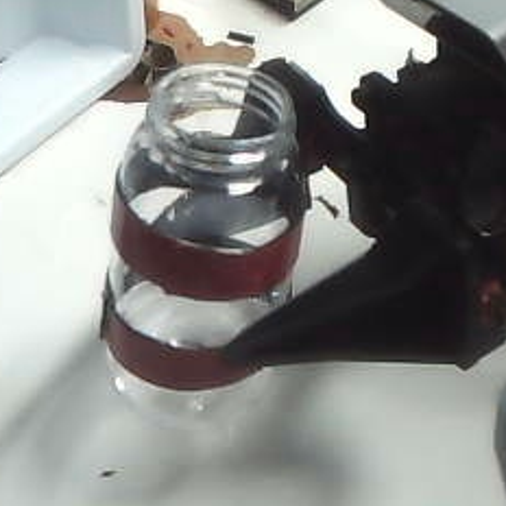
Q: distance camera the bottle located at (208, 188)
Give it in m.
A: Roughly 0.28 metres from the viewpoint.
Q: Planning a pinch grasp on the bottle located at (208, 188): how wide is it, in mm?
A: My estimate is 57 millimetres.
